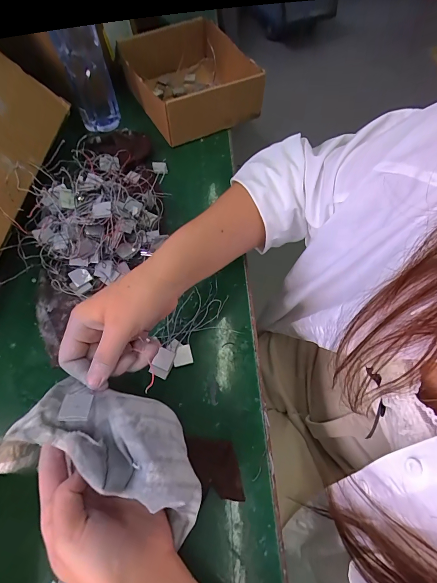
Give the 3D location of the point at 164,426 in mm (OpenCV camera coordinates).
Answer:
(-42, 106, 245)

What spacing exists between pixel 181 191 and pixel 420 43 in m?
0.30

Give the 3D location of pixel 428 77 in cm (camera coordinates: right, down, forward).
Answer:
(24.7, -25.2, 36.7)

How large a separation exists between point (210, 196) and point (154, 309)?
24.9 centimetres

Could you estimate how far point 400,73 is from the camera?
1.077ft

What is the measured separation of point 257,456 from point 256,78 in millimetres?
487

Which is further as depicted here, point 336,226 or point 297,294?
point 297,294

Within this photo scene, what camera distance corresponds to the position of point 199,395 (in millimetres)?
312

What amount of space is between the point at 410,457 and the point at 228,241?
0.22 meters

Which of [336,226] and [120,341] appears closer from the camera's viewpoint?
[120,341]

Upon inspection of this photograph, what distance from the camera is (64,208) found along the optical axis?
14.05 inches

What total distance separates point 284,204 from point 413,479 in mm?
249

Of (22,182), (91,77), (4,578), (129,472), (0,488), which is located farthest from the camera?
(91,77)

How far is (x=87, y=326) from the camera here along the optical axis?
9.50 inches

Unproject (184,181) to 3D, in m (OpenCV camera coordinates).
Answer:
(-0.049, -0.158, 0.449)

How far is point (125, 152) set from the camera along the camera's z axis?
0.45 metres

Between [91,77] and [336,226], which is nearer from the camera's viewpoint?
[336,226]

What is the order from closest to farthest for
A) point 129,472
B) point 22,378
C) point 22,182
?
point 129,472 < point 22,378 < point 22,182

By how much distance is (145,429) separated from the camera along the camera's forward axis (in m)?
0.23

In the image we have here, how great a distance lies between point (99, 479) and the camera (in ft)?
0.68

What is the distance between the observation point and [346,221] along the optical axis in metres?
0.28

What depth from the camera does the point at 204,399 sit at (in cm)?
31.0

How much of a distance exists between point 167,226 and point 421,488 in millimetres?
361
